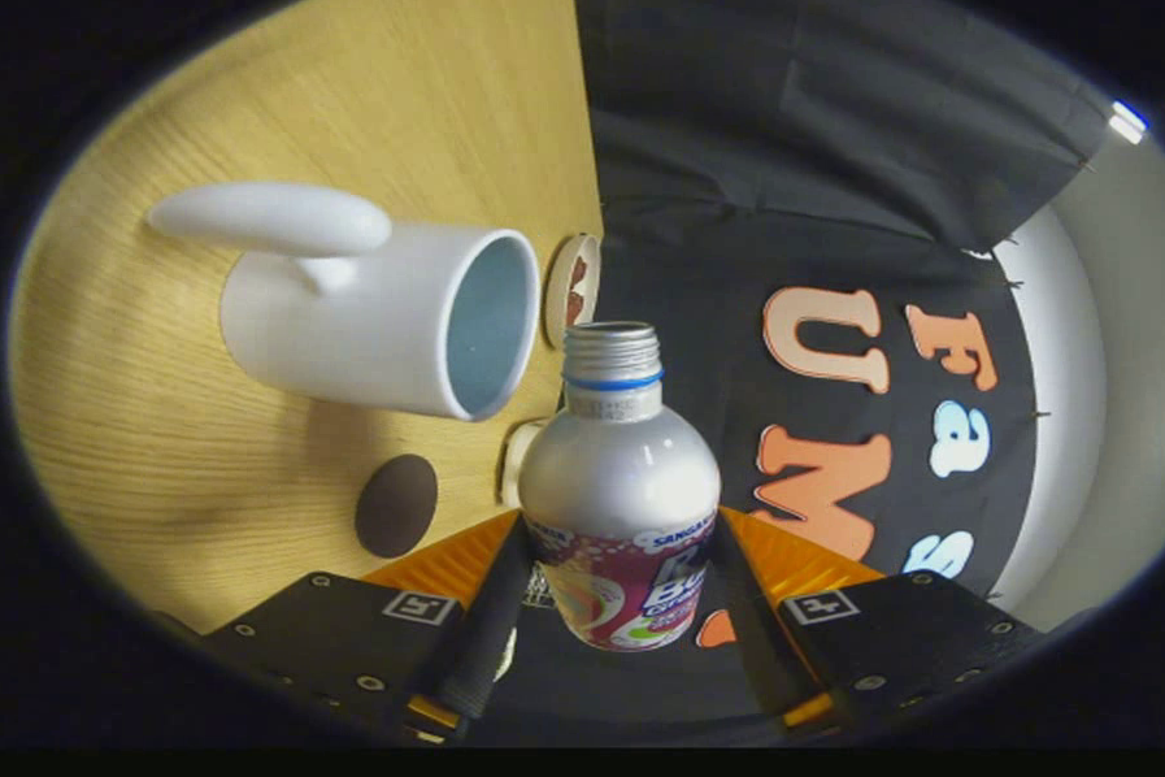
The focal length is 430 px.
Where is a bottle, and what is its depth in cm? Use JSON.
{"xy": [620, 476], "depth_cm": 10.8}
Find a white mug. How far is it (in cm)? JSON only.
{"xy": [377, 309], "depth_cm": 10.0}
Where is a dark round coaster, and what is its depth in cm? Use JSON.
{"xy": [400, 491], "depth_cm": 27.5}
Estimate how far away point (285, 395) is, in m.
0.153
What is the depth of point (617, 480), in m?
0.108
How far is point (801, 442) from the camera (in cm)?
76.4
